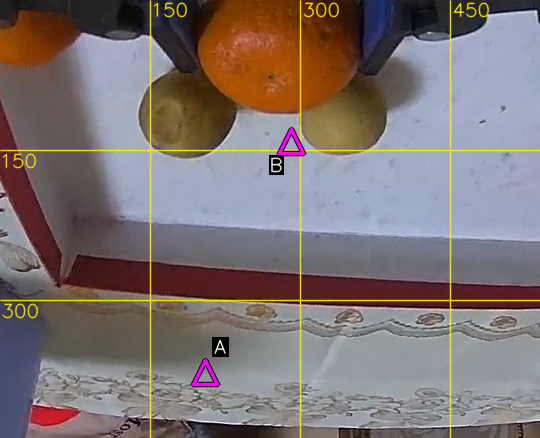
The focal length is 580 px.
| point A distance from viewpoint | 44.0 centimetres |
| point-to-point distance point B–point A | 27.6 centimetres |
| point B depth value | 21.4 centimetres |
